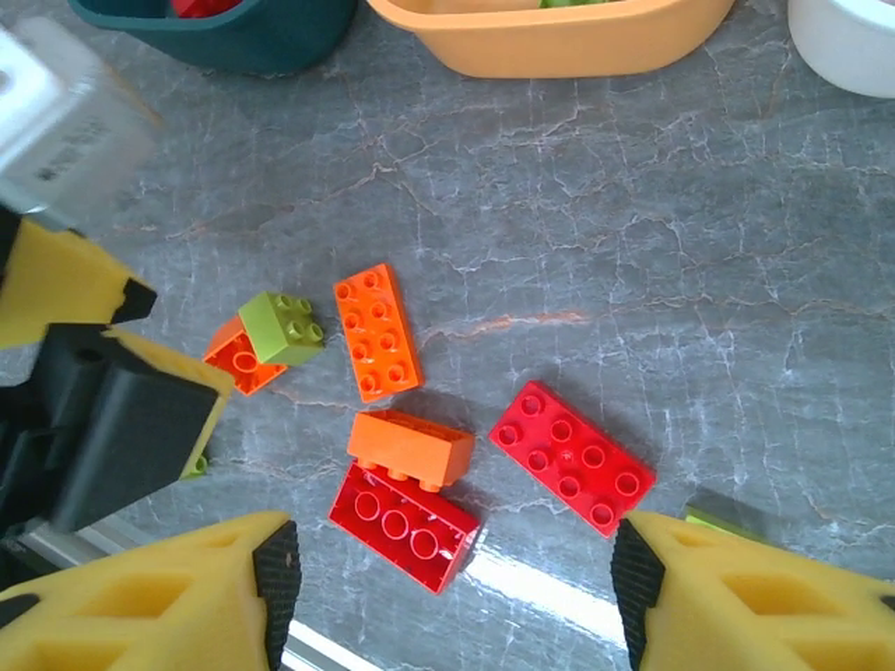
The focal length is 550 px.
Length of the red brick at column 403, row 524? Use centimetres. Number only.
6.6
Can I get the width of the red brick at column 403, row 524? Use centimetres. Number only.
3.5
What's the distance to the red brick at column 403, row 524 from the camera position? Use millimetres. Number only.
247
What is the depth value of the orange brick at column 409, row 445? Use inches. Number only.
9.3
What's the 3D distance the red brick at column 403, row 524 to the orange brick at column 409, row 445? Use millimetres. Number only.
40
